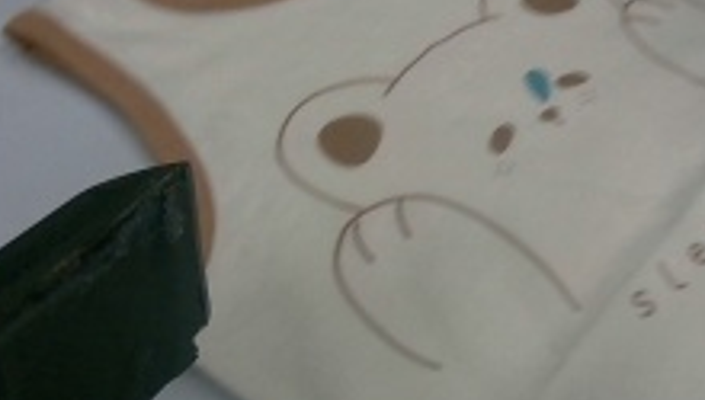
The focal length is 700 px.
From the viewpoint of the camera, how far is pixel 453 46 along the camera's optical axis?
0.262m

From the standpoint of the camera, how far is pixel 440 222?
21.3 cm

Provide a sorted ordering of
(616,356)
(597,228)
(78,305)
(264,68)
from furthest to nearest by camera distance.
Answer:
1. (264,68)
2. (597,228)
3. (616,356)
4. (78,305)

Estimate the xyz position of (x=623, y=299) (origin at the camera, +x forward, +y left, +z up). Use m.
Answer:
(0.192, -0.078, -0.029)

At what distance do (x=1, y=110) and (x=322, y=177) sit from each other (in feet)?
0.364

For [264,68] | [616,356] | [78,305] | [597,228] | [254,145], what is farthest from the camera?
[264,68]

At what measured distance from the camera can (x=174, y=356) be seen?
83 mm

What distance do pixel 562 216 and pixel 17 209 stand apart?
164mm

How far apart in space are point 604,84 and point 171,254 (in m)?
0.204

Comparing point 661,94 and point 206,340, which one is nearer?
point 206,340

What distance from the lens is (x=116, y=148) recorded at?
0.240 metres

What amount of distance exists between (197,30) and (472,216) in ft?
0.431

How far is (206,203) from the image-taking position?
22.4cm

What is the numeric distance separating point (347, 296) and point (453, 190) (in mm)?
49

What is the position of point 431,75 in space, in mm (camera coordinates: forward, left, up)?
(253, -29, 46)

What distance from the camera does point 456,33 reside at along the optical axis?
0.267 meters

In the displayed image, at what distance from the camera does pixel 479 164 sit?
8.92 inches

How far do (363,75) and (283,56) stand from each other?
0.031 m

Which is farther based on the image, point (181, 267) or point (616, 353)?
point (616, 353)

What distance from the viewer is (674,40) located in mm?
260

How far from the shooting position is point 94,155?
240 mm

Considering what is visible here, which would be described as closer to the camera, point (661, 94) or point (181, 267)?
point (181, 267)

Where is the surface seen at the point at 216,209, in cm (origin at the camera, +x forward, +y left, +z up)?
(22.2, 4.0, -0.3)
